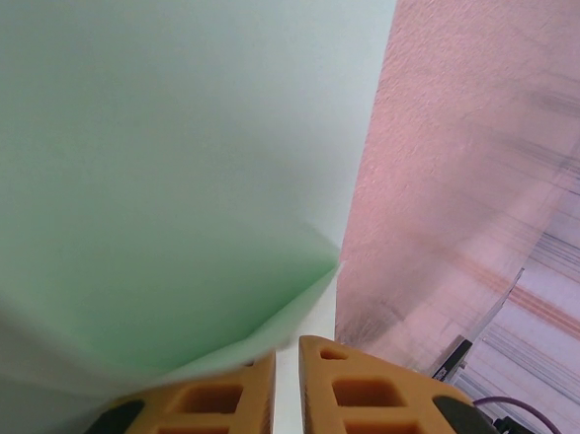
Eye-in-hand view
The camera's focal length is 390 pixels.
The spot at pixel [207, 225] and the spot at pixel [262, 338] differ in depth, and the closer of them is the spot at pixel [207, 225].
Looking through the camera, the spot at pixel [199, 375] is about 7.3cm away.
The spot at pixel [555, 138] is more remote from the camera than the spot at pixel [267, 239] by 16.8cm.
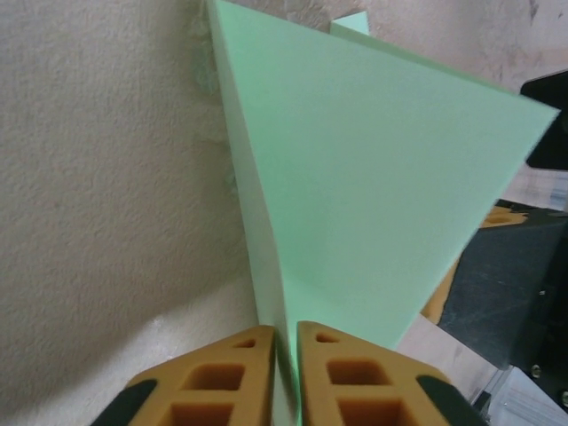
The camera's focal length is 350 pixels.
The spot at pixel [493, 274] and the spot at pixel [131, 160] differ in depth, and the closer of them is the spot at pixel [131, 160].
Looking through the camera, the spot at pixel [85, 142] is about 7.5cm away.
